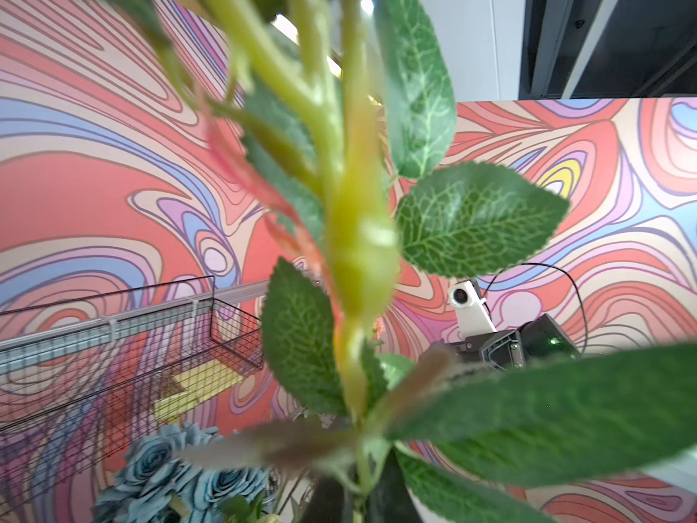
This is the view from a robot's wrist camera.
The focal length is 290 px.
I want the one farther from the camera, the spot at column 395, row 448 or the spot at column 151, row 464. the spot at column 151, row 464
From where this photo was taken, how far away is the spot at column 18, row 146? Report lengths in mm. 370 mm
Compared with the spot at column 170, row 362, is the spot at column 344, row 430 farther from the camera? no
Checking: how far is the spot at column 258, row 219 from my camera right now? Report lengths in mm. 730 mm
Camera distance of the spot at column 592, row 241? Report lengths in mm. 622 mm
